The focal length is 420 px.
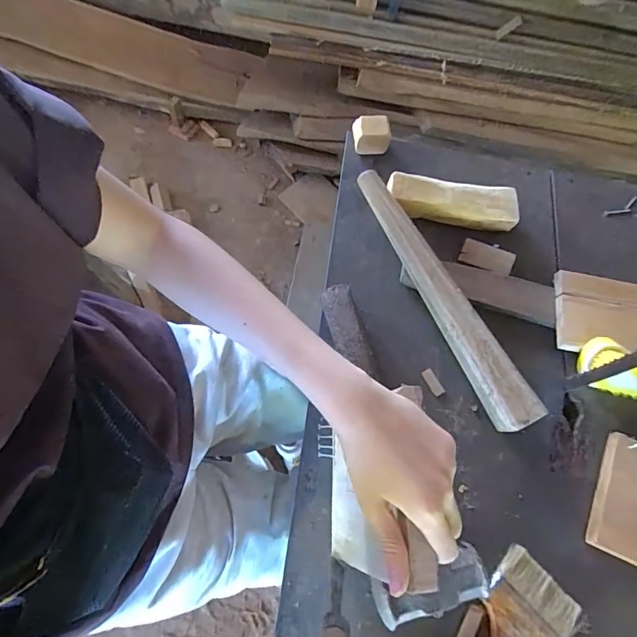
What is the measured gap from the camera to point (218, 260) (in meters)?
0.379

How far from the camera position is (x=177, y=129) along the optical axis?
151.6 cm

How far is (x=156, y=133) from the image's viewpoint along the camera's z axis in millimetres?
1525

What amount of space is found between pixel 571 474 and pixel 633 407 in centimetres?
11.7

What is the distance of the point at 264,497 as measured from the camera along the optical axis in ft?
1.784

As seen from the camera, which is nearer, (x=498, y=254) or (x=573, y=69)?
(x=498, y=254)

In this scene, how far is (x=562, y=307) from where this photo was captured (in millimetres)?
545

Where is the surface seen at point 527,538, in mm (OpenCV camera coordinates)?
(232, 245, 471)

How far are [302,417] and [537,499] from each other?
32.6cm

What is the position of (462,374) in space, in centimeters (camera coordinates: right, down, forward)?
(17.9, 6.9, 52.8)

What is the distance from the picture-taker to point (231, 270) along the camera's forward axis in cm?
37.5

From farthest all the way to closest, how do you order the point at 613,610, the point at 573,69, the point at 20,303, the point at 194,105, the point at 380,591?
1. the point at 194,105
2. the point at 573,69
3. the point at 613,610
4. the point at 380,591
5. the point at 20,303

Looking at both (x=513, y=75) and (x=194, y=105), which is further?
(x=194, y=105)

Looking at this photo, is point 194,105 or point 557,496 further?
point 194,105

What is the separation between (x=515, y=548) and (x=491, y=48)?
1378 millimetres

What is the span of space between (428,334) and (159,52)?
5.268ft

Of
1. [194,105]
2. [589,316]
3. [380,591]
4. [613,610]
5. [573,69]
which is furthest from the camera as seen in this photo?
[194,105]

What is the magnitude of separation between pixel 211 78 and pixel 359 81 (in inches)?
22.88

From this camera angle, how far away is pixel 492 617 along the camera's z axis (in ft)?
1.434

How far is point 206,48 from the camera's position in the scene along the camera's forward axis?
1.544m

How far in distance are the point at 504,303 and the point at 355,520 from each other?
340 millimetres

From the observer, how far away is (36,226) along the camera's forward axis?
28.1 cm

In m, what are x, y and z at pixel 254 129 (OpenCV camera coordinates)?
(-0.220, -0.653, 1.463)
